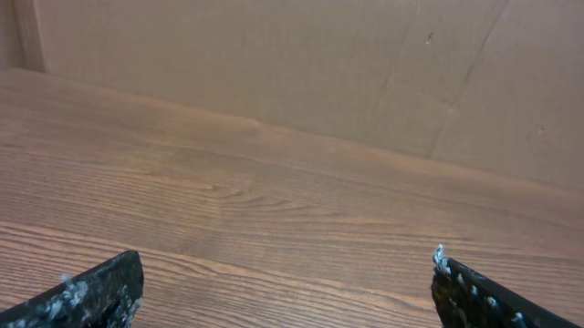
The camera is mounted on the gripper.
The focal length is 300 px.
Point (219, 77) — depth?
58.7 centimetres
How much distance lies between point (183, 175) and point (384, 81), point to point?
41.0 centimetres
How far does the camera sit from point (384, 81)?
57.7 centimetres
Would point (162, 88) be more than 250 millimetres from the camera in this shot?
Yes
